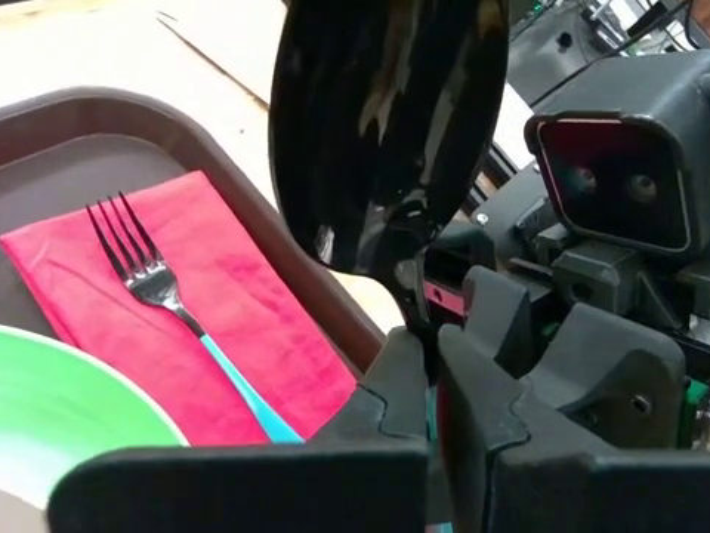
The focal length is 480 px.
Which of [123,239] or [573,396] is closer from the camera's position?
[573,396]

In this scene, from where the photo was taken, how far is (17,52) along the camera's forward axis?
334 millimetres

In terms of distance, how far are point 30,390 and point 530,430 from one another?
0.258 metres

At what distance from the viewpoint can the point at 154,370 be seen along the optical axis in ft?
0.905

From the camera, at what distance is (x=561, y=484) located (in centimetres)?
4.3

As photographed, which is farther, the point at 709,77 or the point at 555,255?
the point at 555,255

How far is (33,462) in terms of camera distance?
24.1 centimetres

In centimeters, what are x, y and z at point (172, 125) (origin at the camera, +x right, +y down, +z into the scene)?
(-12.2, -9.5, 33.3)

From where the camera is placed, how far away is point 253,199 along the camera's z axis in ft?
1.085

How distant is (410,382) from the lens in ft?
0.248

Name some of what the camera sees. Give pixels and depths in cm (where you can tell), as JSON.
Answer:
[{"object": "teal-handled fork", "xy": [153, 282], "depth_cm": 29.1}, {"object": "red napkin", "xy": [235, 296], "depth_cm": 30.5}, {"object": "shiny bowl", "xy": [389, 133]}]

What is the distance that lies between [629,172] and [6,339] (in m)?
0.265

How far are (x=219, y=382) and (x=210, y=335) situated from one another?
29mm

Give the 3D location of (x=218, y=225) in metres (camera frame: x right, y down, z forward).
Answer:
(-0.087, -0.026, 0.317)

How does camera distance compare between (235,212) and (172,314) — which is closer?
(172,314)

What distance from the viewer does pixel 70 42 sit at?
0.354m

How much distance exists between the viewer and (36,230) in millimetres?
278
